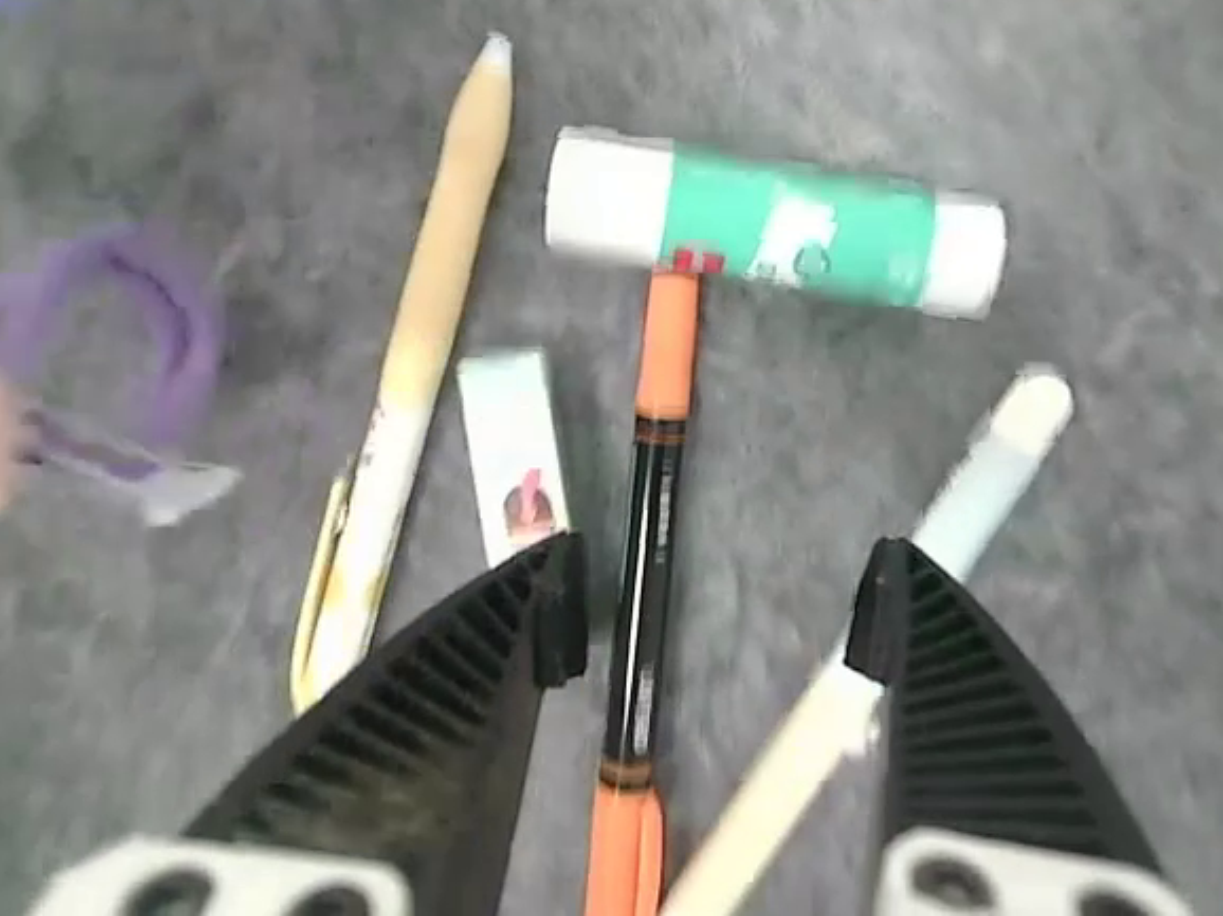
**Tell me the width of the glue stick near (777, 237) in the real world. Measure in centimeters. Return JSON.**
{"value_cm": 2.2}

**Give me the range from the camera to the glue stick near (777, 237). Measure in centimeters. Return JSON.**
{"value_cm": 17.2}

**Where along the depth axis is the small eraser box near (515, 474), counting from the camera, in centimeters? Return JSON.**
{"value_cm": 17.7}

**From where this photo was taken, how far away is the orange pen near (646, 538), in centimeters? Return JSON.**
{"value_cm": 18.6}

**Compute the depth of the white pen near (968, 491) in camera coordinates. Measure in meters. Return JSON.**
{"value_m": 0.185}

